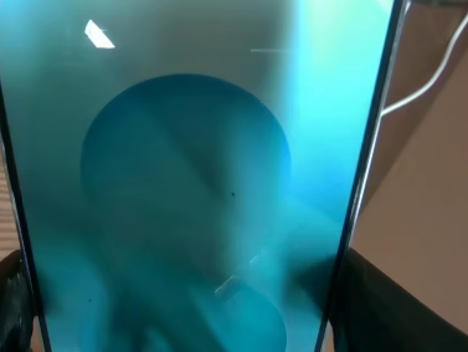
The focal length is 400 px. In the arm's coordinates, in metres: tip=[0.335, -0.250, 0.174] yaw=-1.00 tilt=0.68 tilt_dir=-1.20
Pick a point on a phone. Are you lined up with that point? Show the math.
Phone: at (188, 27)
Spot straight below the gripper: (178, 271)
Offset right in the image ≈ 0.004 m
Offset up in the image ≈ 0.058 m
Image right, in the arm's axes = (cos(yaw), sin(yaw)) = (cos(-1.00), sin(-1.00)) = (0.540, -0.841)
Image up, in the arm's axes = (-sin(yaw), cos(yaw)) = (0.841, 0.540)
Move = offset right * image right + offset up * image up = 0.004 * (0.540, -0.841) + 0.058 * (0.841, 0.540) = (0.051, 0.028) m
Goal = tip + move = (0.335, -0.250) + (0.051, 0.028) = (0.386, -0.222) m
Distance to move = sqrt(0.051^2 + 0.028^2) = 0.058 m
Lined up (within 0.02 m)? 0.058 >= 0.02, so no
